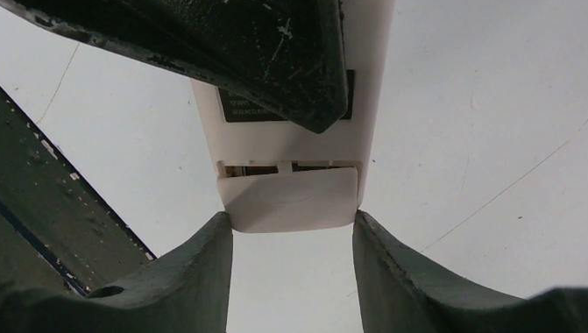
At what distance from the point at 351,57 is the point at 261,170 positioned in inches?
2.07

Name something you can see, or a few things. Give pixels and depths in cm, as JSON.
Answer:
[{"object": "white cover", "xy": [289, 200], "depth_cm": 13.6}]

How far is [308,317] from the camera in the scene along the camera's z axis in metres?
0.286

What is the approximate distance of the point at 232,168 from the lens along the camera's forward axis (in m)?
0.130

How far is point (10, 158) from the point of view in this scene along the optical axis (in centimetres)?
25.9

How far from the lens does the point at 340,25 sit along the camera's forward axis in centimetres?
8.6

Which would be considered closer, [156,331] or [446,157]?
[156,331]

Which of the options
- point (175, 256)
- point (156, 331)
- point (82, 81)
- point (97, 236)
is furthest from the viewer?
point (97, 236)

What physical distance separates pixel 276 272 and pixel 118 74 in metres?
0.175

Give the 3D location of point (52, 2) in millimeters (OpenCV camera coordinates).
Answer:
(-43, -29, 67)

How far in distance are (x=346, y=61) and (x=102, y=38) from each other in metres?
0.056

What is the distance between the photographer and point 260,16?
78 millimetres

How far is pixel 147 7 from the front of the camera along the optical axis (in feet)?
0.247

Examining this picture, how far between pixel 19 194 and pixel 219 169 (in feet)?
0.715

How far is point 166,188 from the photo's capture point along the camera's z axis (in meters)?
0.265

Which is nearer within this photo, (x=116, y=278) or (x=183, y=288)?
(x=183, y=288)

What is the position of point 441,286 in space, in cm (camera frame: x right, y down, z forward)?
(3.0, 2.4, 7.5)

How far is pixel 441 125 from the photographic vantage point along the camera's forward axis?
0.253m
